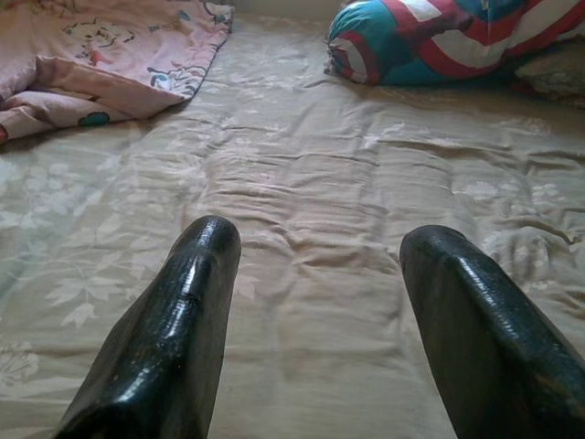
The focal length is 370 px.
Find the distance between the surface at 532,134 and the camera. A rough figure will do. Estimated at 60 centimetres.
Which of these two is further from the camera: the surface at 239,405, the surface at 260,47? The surface at 260,47, I'd say.
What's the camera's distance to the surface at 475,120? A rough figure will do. Around 63 centimetres.
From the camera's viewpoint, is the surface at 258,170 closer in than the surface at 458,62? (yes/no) Yes
